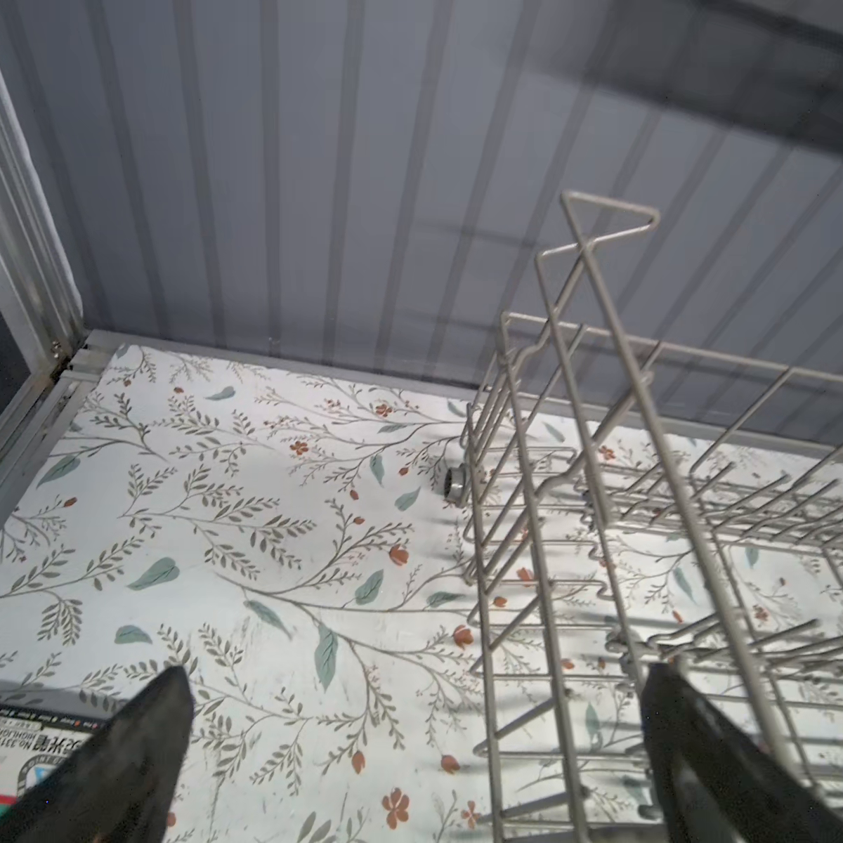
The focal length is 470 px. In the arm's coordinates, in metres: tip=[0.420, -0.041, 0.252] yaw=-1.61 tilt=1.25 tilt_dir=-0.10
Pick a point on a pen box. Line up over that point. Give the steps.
Pen box: pixel (11, 751)
Spot straight below the gripper: (335, 842)
Error right in the image ≈ -0.170 m
Error up in the image ≈ 0.031 m
Image right, in the arm's axes = (cos(yaw), sin(yaw)) = (cos(-1.61), sin(-1.61)) = (-0.039, -0.999)
Image up, in the arm's axes = (-sin(yaw), cos(yaw)) = (0.999, -0.039)
Move = error right × image right + error up × image up = -0.170 × (-0.039, -0.999) + 0.031 × (0.999, -0.039) = (0.038, 0.169) m
New position = tip + move = (0.420, -0.041) + (0.038, 0.169) = (0.458, 0.128) m
Distance to move = √(0.038² + 0.169²) = 0.173 m
Lined up already (within 0.02 m)? 0.173 ≥ 0.02, so no
